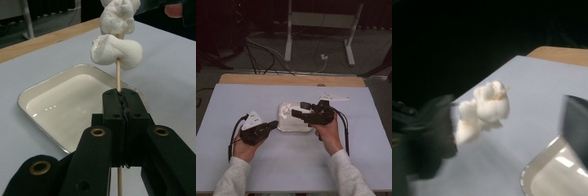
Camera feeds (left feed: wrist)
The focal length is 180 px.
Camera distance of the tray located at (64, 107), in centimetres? 27.5cm
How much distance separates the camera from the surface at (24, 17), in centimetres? 166.0cm
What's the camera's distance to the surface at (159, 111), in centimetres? 27.9cm
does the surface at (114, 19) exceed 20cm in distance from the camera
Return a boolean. false
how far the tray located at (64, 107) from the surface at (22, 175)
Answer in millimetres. 223mm
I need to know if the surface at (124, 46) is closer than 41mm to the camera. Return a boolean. false
